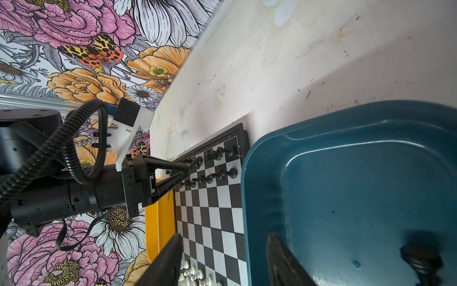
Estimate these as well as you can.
If the camera pans steadily, which direction, left or right, keeps the blue tray at (348, 179) in view the longest?
Answer: right
If the robot turns its camera a little to the right, does the blue tray at (348, 179) move toward the middle of the view?
Answer: yes
